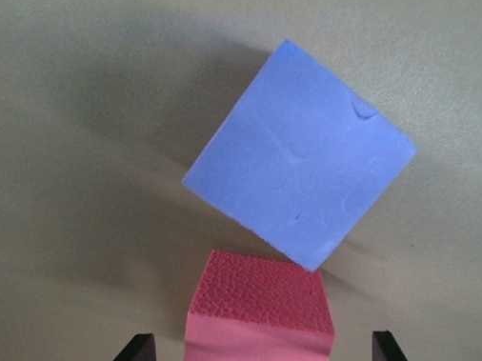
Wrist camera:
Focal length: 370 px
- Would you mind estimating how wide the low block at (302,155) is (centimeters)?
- 5.7 cm
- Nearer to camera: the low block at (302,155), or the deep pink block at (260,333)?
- the low block
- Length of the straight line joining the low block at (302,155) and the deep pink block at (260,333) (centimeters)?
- 7.2 cm
